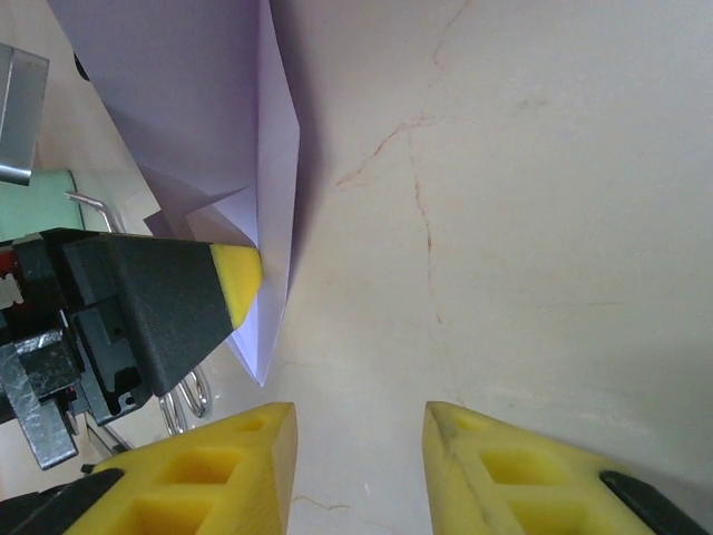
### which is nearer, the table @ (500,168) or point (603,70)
point (603,70)

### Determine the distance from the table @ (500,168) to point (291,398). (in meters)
0.143

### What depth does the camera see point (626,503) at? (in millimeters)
57

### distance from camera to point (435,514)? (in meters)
0.085

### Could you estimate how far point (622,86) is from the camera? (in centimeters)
8.7

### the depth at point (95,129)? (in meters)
0.383

